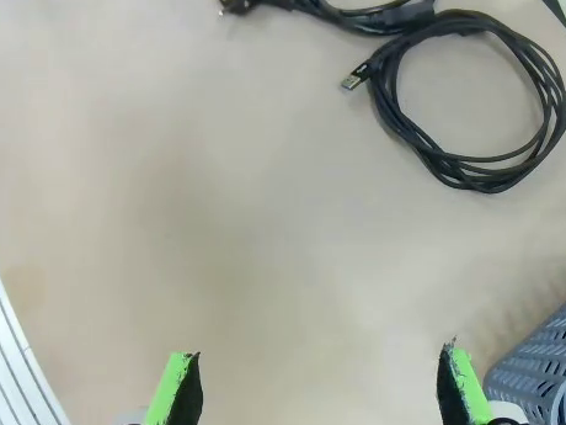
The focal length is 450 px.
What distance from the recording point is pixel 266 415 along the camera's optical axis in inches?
12.14

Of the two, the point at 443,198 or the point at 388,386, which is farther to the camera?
the point at 443,198

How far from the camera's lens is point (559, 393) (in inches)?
7.20

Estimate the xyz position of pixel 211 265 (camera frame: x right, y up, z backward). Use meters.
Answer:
(-0.055, -0.040, -0.335)

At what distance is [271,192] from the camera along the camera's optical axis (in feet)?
1.132

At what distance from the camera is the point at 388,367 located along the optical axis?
312 mm

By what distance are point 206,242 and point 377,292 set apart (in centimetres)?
13.6

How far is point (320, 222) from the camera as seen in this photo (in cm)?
33.8

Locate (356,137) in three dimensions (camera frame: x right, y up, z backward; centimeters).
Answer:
(5.8, 6.1, -35.2)

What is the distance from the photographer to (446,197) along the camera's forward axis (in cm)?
33.9

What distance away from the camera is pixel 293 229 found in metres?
0.338

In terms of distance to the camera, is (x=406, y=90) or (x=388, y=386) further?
(x=406, y=90)

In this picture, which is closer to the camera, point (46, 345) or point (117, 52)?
point (46, 345)

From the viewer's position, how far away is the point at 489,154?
34.5 cm

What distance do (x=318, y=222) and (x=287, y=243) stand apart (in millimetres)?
28

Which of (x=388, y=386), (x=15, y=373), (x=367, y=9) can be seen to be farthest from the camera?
(x=15, y=373)

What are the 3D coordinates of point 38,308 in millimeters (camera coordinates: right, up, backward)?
(-210, -78, -334)

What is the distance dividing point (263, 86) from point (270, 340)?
0.674 feet

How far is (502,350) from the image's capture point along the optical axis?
0.310 meters

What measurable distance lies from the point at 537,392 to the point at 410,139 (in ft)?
0.684

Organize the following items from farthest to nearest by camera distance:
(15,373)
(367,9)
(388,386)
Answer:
1. (15,373)
2. (367,9)
3. (388,386)

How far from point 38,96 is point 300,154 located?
0.858 ft

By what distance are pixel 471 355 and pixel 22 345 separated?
0.500 m
